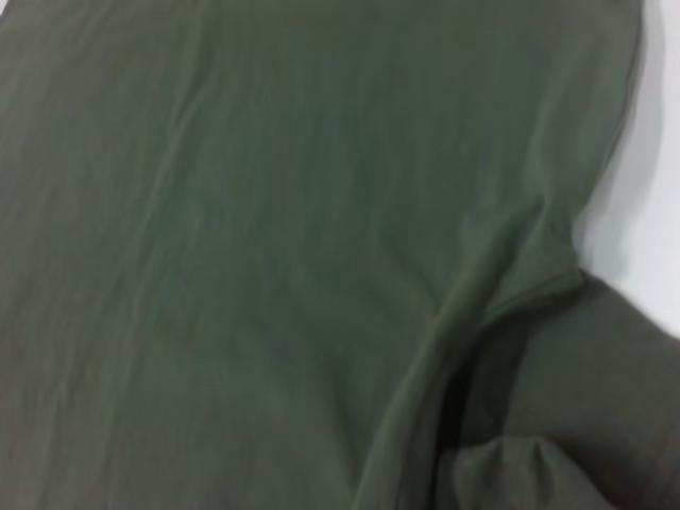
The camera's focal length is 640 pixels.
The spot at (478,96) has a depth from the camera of 30 cm.
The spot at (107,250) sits 38 cm from the camera.
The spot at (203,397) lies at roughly 31 cm from the camera.
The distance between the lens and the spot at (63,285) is 39 cm.
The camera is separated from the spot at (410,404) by 25 cm.
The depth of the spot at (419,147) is 31 cm.
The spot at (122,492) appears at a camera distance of 31 cm.
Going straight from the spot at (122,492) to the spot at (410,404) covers 15 cm.
